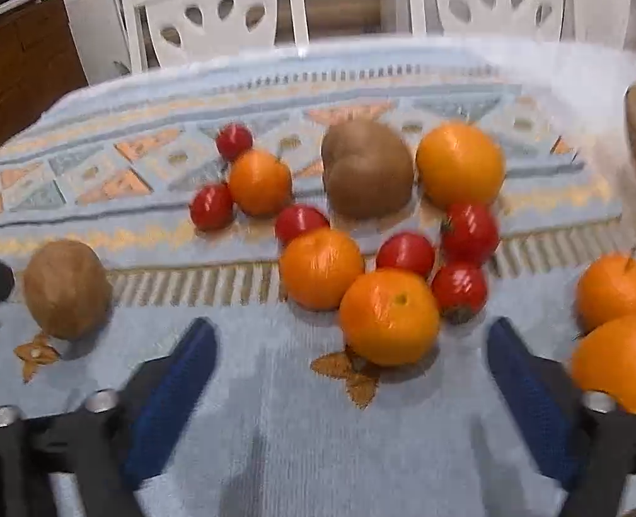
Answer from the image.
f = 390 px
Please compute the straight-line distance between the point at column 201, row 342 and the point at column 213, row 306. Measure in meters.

That's roughly 0.107 m.

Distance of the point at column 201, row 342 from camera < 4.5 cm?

no

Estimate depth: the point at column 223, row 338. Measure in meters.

0.194 m or so.

